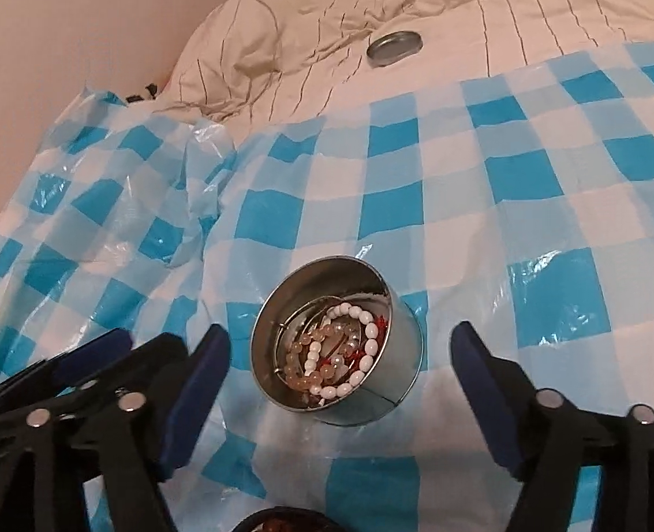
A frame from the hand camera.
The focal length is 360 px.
**Which sits further from the lens, the spot at (258, 120) or the spot at (153, 205)? Tell me briefly.**
the spot at (258, 120)

**Depth of the spot at (290, 260) from the viewer? Answer in a sentence.**
The depth is 0.299 metres.

**Who's farther from the camera here, the spot at (198, 486) or the spot at (466, 427)? Answer in a sentence.**
That would be the spot at (198, 486).

**Quick one: depth of the spot at (202, 529)? Answer in a sentence.**
It's 0.174 metres away.

**Depth of the spot at (441, 326) from the viewer? Tell me briefly.**
About 0.209 metres.

**distance the spot at (466, 427) and the spot at (441, 326)
Answer in a sentence.**
They're about 0.067 metres apart.

